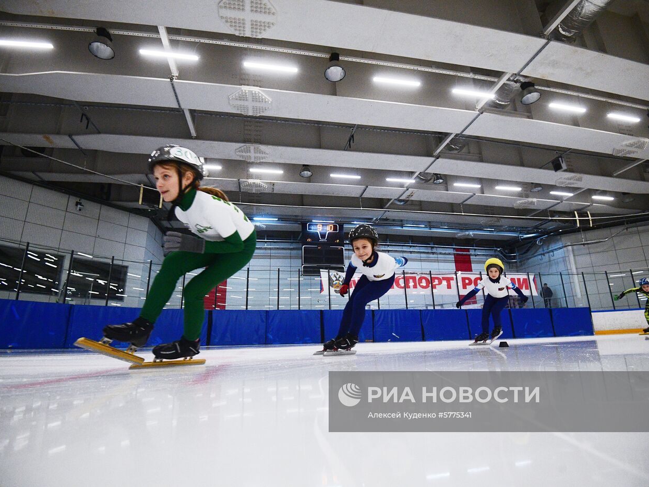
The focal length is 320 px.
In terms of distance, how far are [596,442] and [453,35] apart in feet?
24.2

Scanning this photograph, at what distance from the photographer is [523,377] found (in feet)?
3.41

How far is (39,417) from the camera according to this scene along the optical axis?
74 centimetres

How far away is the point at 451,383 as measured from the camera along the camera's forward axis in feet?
3.11

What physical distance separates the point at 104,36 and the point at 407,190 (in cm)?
1022

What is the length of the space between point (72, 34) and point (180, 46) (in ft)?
7.65

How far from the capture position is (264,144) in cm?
949

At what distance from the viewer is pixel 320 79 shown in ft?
24.8

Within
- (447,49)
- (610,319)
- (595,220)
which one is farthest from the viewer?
(595,220)

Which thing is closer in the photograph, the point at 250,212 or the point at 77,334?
the point at 77,334

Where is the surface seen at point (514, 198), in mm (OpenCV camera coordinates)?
(8358, -1981, 13942)

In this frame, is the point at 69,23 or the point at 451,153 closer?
the point at 69,23

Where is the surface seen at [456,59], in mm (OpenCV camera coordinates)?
(2742, -3816, 6571)

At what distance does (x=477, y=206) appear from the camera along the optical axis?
15928mm

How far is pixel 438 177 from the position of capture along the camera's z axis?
40.7ft

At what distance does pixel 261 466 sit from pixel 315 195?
47.2 feet

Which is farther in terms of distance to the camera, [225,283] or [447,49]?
[225,283]

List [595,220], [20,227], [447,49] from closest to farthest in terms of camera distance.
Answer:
[447,49]
[20,227]
[595,220]

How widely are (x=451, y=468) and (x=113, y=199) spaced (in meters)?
15.2

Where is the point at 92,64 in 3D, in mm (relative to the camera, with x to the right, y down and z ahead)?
(-4889, -3759, 6784)

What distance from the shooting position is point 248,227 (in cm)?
269

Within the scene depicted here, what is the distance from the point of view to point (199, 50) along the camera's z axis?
7005mm

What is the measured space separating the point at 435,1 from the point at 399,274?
9.40 metres
